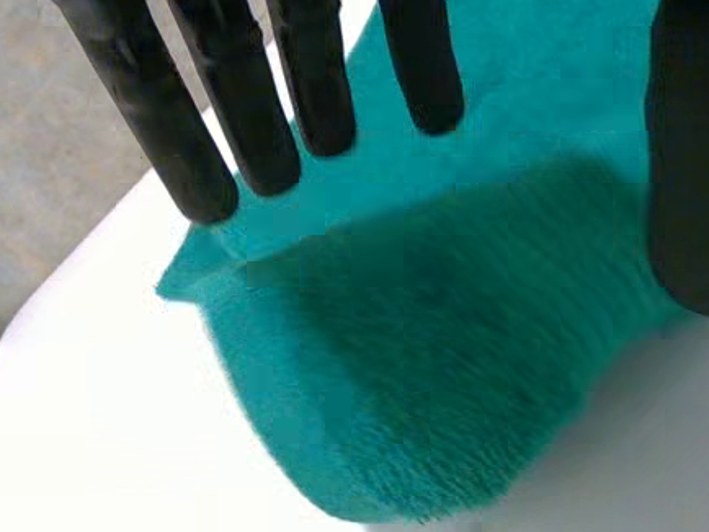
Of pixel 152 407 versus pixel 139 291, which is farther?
pixel 139 291

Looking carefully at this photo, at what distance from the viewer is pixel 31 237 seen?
682 millimetres

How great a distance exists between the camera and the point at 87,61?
0.635m

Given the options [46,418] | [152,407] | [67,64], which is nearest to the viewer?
[152,407]

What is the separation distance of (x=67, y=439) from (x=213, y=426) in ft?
0.523

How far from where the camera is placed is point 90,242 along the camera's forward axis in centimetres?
66.9

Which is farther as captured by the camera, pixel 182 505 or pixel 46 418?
pixel 46 418

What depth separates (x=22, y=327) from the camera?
649 millimetres

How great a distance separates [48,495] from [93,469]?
4.5cm

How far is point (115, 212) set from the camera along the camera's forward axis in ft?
2.222

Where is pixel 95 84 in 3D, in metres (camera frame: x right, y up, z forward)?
(-0.251, 0.178, 0.644)

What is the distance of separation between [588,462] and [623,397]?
19mm

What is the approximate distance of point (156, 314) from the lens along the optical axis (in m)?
0.431

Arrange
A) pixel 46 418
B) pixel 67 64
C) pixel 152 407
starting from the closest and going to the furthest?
pixel 152 407, pixel 46 418, pixel 67 64

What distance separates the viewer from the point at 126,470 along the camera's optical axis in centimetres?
32.6

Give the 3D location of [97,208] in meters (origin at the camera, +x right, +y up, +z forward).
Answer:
(-0.267, 0.061, 0.689)

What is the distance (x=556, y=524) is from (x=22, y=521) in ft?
1.107

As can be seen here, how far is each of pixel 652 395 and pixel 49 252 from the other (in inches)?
26.24

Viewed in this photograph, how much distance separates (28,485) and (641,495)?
1.242 feet

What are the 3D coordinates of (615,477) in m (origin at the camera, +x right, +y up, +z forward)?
(0.063, -0.051, 0.150)

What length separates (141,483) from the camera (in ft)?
1.009

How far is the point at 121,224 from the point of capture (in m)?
0.631
